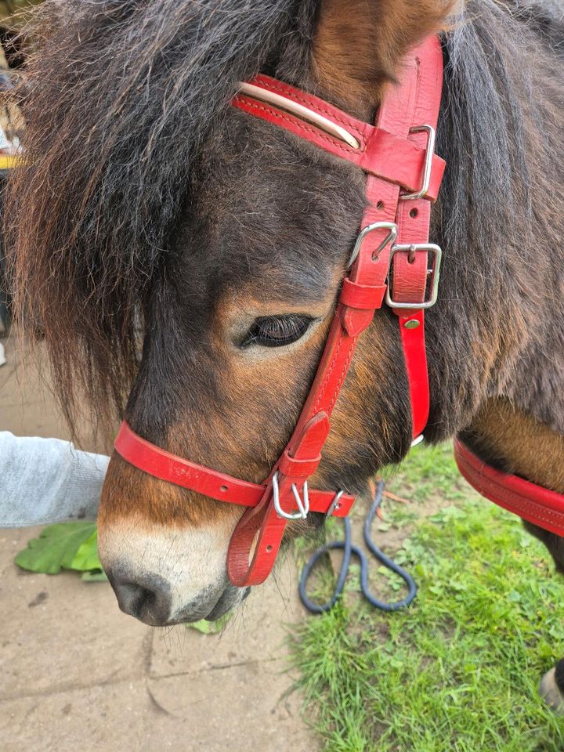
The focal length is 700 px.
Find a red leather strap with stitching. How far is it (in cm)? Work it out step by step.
Position in the image: (208, 477)
Endpoints: (117, 449), (345, 515)
Size in pixels = √((345 - 117)² + (515 - 449)²) = 237 px
Real size ≈ 15.4 cm
Distance from the camera = focal length × real size / size in pixels = 700 × 15.4 / 237 = 45.5 cm
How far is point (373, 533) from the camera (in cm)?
99.4
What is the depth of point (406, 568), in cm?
93.2
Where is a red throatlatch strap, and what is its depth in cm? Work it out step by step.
Position in the image: (418, 233)
Endpoints: (415, 437), (424, 45)
Size in pixels = √((424 - 415)² + (437 - 45)²) = 392 px
Real size ≈ 23.7 cm
Distance from the camera = focal length × real size / size in pixels = 700 × 23.7 / 392 = 42.3 cm
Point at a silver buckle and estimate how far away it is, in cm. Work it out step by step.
Position in the image: (427, 164)
Endpoints: (417, 197), (430, 125)
Size in pixels = √((430 - 417)² + (197 - 125)²) = 73 px
Real size ≈ 4.3 cm
Distance from the camera = focal length × real size / size in pixels = 700 × 4.3 / 73 = 41.2 cm
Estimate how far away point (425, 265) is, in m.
0.424
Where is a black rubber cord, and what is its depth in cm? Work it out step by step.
Position in the image: (363, 566)
Endpoints: (312, 612), (382, 480)
Size in pixels = √((382 - 312)² + (612 - 480)²) = 149 px
Real size ≈ 19.3 cm
Distance from the camera = focal length × real size / size in pixels = 700 × 19.3 / 149 = 90.7 cm
